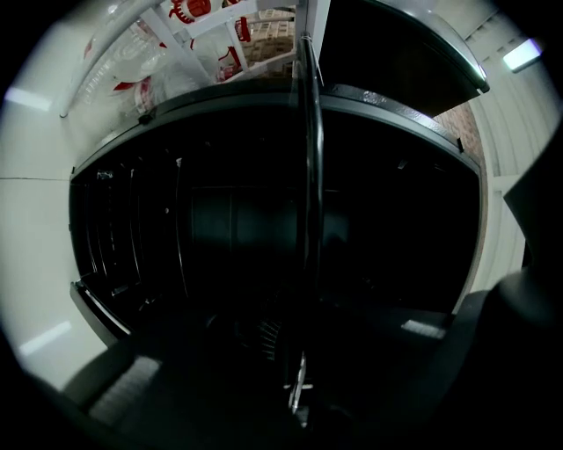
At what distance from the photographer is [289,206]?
394 millimetres

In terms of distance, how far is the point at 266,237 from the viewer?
0.399 meters

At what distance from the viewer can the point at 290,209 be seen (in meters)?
0.395

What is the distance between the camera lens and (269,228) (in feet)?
1.305

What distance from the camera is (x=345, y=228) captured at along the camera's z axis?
40.2 cm

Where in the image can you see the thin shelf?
(310,175)

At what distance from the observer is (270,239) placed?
40.0cm
